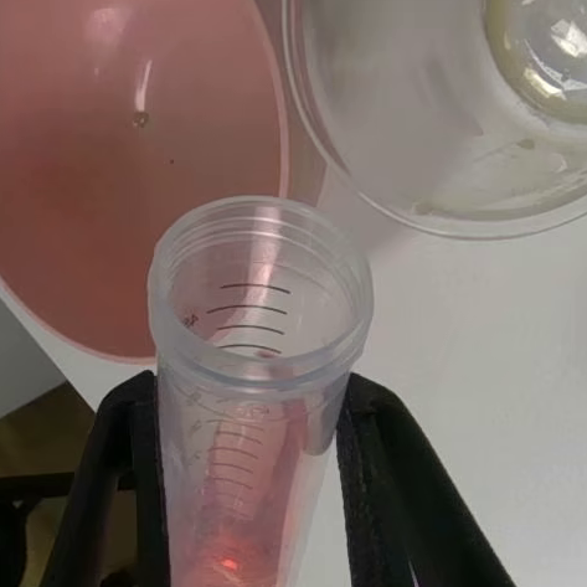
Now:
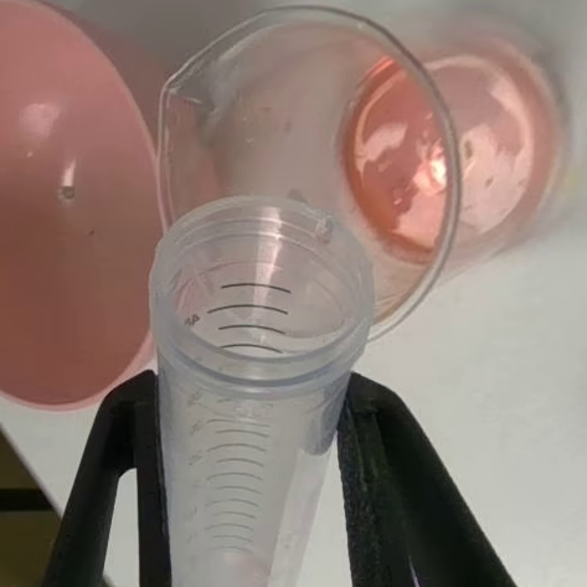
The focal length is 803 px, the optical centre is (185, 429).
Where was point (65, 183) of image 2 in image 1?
[137, 107]
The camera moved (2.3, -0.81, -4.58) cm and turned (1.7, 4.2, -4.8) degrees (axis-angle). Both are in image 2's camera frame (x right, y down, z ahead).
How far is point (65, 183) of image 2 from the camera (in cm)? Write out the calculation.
In image 1: (137, 107)
Lens distortion: small
With the camera's turn undone = (137, 107) rotated by (-1.7, -4.2, 4.8) degrees = (105, 127)
Shift in y = 127 - 183 = -56 px
Pixels from centre = 127 - 429 = -302 px
Depth = (focal length × move down - pixels from centre × move ahead) / shift = (803 × (-0.81) - (-302) × (-4.58)) / (-56) = (-650.43 - 1383.16) / (-56) = -2033.59 / (-56) = 36.3 cm
